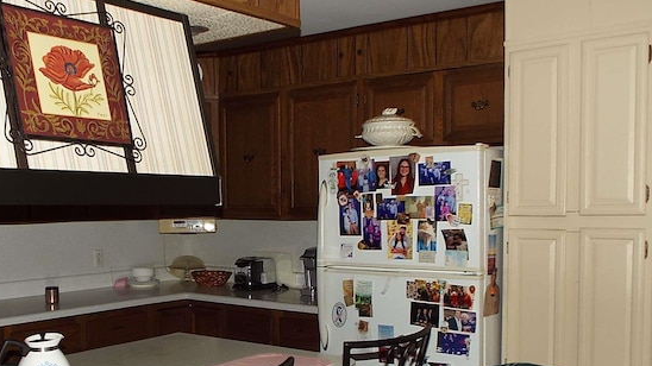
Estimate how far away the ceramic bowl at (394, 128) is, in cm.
374.2
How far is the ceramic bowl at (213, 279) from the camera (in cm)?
505.5
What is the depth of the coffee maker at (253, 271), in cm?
493.4
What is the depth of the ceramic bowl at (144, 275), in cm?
510.5
